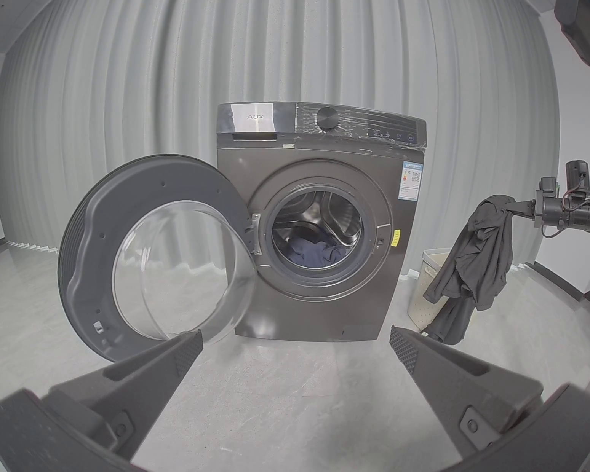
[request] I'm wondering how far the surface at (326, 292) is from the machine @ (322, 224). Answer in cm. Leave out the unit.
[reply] 33.1
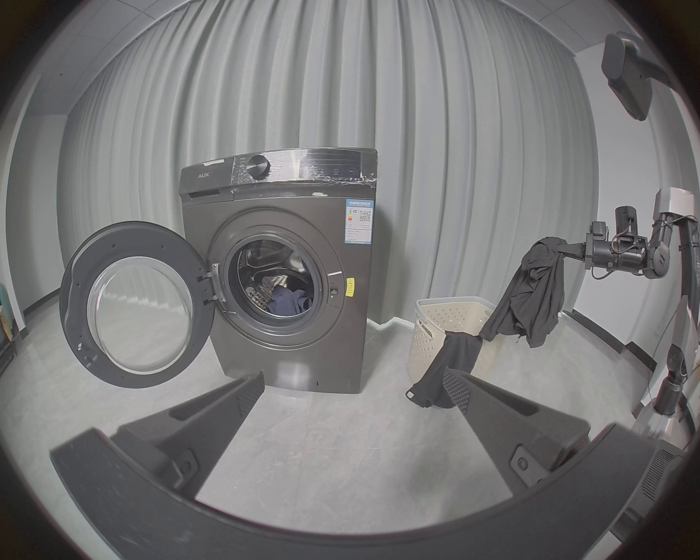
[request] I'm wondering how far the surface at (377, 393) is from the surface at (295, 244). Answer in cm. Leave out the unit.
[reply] 66.8
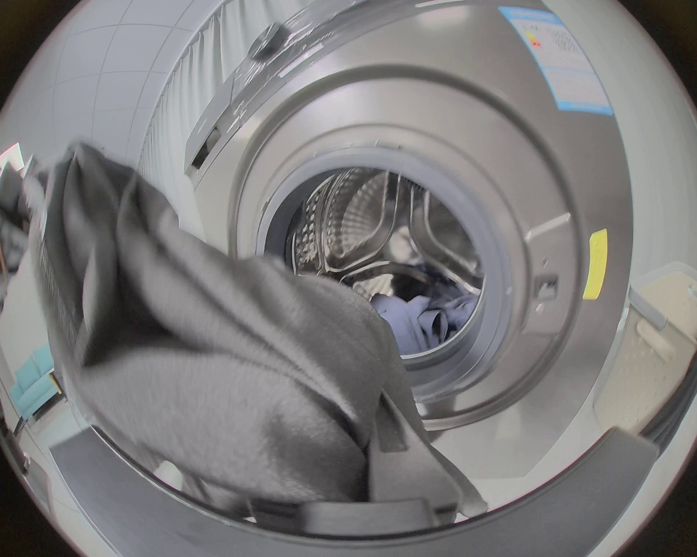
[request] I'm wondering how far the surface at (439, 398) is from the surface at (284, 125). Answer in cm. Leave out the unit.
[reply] 38.3
